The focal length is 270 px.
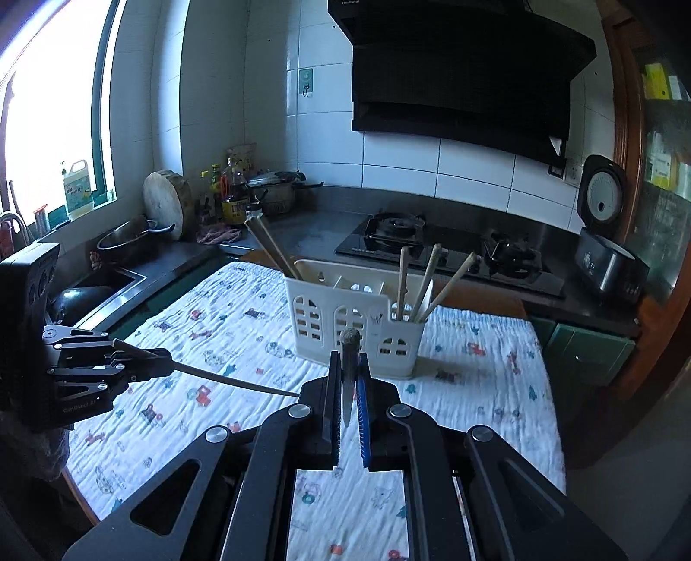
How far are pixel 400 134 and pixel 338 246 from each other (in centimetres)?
59.1

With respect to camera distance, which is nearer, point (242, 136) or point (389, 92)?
point (389, 92)

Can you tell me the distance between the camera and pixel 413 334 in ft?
1.09

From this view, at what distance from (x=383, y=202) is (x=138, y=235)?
1.02 m

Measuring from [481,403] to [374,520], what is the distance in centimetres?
22.6

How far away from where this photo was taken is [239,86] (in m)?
0.98

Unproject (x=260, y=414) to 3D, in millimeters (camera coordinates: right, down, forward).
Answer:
(-113, 161, 318)

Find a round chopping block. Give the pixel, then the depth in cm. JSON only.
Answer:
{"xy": [166, 203], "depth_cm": 80.8}

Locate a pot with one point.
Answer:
(272,194)

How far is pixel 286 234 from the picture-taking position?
0.94 metres

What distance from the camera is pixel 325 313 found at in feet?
1.15

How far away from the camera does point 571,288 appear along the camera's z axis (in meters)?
0.66

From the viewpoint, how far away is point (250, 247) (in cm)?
84.7

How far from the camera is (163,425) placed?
275 millimetres

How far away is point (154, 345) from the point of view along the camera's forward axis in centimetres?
40.9

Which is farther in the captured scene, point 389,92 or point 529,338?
point 389,92

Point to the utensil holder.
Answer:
[354, 324]

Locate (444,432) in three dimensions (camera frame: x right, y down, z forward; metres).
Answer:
(0.029, 0.041, 0.067)

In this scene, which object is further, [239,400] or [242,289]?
[242,289]

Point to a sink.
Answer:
(104, 281)

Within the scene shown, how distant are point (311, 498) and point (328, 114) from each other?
1.29 metres
